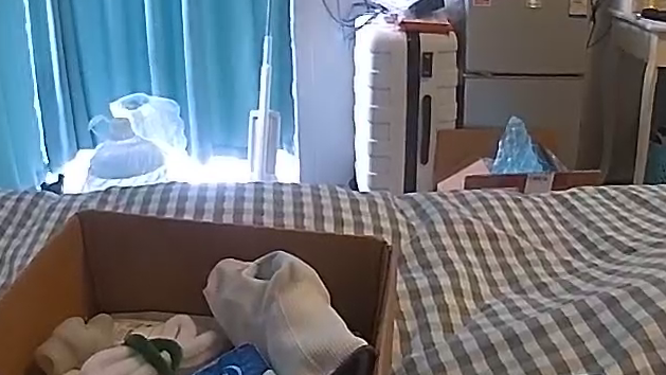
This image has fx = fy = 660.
need width of the grey-white sock at (286, 309)
~2.2 in.
Which of the grey checked cover at (549, 321) or the small fridge at (519, 67) is the shorter distance from the camera?
The grey checked cover.
Looking at this photo, what's the depth of the grey-white sock at (286, 309)?
~14.1 in.
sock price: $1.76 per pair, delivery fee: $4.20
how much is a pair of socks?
$1.76
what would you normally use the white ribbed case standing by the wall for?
it's a suitcase, so it's for carrying clothes and belongings when travelling.
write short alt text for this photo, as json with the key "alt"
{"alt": "an open cardboard box of knitted items on a checked bedspread, with teal curtains and a white suitcase behind"}
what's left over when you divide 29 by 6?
5
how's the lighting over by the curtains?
very bright, overexposed near the bottom
